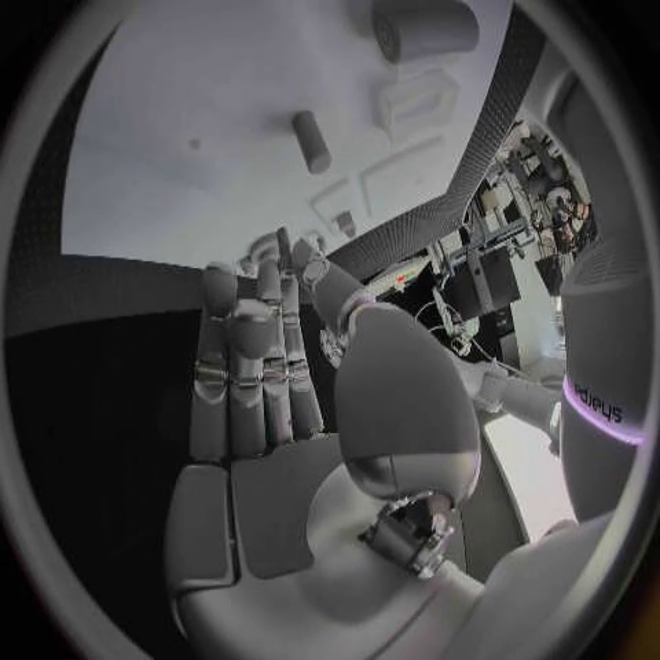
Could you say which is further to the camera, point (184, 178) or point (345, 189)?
point (345, 189)

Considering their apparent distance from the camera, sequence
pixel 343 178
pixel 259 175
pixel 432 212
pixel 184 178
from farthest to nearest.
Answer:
pixel 432 212 > pixel 343 178 > pixel 259 175 > pixel 184 178

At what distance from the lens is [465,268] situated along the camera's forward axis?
3.322 ft

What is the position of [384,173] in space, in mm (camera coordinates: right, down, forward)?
(72, -153, 188)

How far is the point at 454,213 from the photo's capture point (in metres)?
0.394

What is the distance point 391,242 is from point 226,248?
1.327 ft

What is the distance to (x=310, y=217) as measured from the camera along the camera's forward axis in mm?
226

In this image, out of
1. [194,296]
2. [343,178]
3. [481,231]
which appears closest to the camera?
[343,178]

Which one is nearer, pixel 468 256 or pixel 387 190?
pixel 387 190

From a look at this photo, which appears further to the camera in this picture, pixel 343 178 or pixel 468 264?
pixel 468 264

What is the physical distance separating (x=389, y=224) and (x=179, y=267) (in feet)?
1.246

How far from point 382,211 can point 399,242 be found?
22.7 cm

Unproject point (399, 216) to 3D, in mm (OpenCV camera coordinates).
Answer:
(150, -183, 328)

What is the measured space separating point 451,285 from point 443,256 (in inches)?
7.62

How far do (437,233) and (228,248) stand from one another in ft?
1.968

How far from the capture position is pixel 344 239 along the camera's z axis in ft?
1.083

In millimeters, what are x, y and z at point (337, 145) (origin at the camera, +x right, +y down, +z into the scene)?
(11, -134, 134)

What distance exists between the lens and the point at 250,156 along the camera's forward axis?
4.23 inches

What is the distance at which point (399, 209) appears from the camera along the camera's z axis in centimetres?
29.2

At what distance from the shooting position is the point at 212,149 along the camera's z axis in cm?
8.5

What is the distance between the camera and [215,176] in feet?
0.353

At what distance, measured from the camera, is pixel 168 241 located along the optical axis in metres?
0.136

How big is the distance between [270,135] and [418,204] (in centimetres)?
30.2
